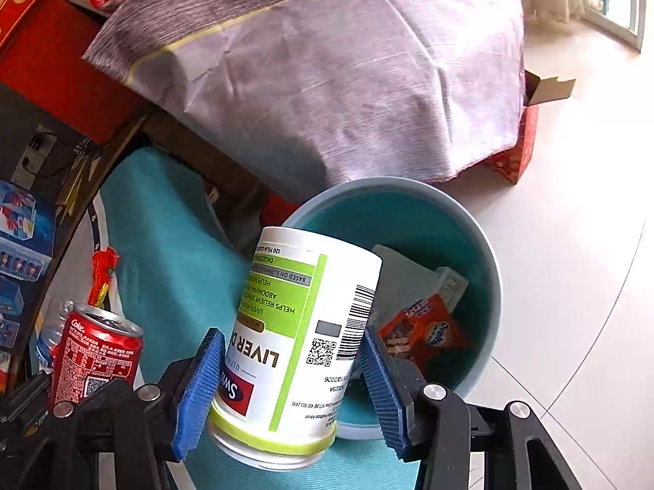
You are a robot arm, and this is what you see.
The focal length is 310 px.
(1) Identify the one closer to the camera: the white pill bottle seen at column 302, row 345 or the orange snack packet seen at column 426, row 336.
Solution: The white pill bottle.
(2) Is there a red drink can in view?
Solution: Yes, there is.
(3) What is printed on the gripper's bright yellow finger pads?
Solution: The finger pads are blue, not yellow.
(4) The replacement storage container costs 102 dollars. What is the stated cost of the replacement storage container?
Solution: 102 dollars
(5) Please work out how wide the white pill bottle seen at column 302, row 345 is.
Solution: 0.044 m.
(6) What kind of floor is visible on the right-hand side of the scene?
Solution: It is a pale, smooth floor with thin dark lines.
